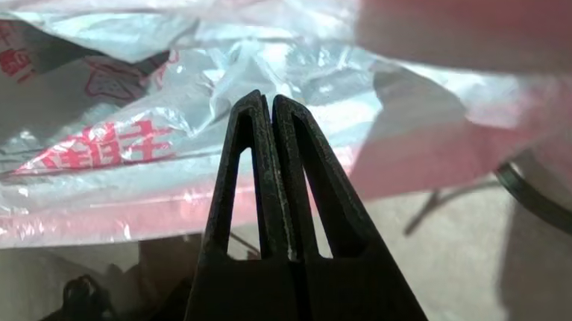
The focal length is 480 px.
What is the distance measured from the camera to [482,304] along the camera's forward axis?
0.515m

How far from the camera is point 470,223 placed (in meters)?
0.498

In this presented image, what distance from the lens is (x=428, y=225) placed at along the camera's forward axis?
0.518 metres

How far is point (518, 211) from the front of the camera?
47.6 centimetres

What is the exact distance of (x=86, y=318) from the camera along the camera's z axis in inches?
19.09

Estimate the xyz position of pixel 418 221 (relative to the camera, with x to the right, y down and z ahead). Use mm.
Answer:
(135, 62, 521)

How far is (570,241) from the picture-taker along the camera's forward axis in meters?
0.463

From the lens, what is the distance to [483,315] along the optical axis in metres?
0.518

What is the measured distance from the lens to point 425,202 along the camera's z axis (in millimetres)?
513

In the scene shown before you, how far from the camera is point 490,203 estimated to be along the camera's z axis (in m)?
0.485
